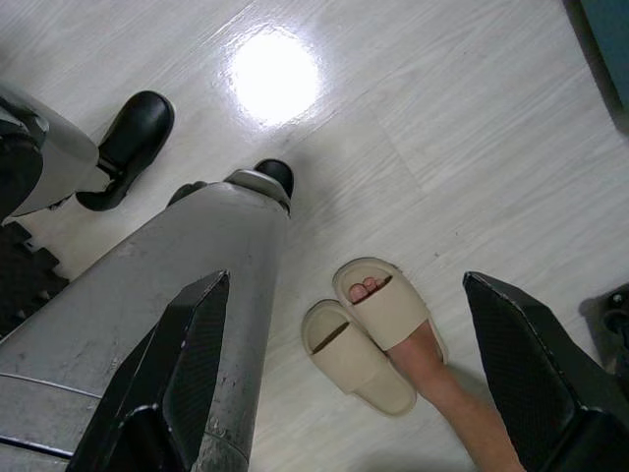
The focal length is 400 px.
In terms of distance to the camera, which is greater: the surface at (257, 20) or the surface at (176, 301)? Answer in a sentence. The surface at (257, 20) is farther.
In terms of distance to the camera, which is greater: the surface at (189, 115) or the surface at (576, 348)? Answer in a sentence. The surface at (189, 115) is farther.
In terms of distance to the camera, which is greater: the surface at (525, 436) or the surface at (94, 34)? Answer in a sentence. The surface at (94, 34) is farther.
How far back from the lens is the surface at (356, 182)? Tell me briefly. Roughly 24 inches.
